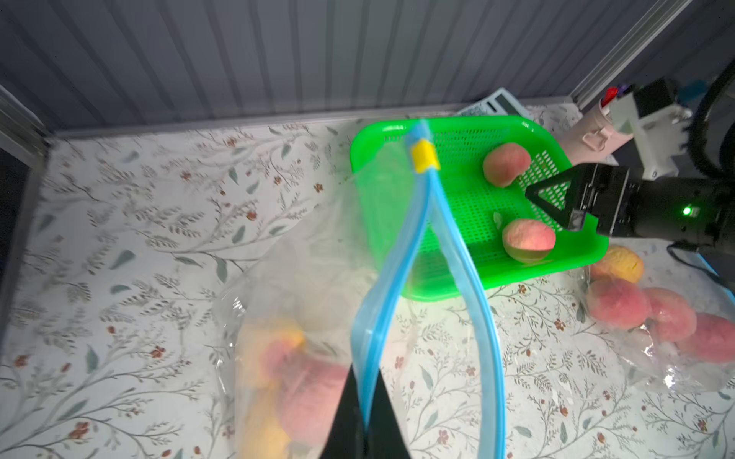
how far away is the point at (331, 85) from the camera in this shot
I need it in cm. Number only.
48.5

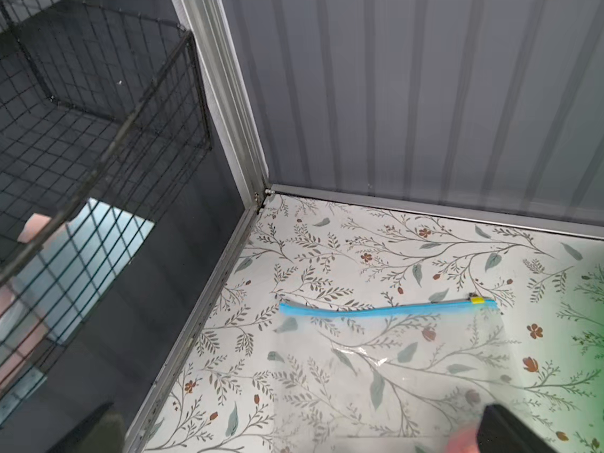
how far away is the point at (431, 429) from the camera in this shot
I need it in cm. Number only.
36.7

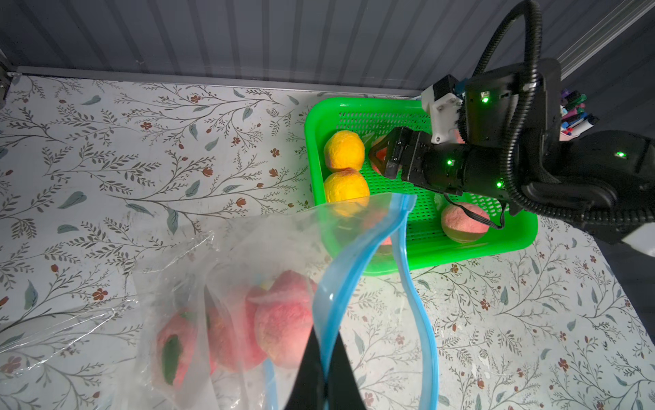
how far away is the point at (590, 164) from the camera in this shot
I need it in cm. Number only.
18.0

